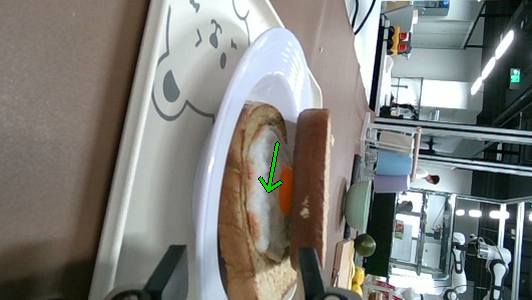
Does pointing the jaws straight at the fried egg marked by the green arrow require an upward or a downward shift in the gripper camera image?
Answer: Up in the wrist-cam view.
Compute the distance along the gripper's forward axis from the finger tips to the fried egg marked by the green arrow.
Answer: Approx. 8.2 centimetres.
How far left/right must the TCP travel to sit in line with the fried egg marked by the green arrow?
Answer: 1.1 centimetres right to line up with the fried egg marked by the green arrow.
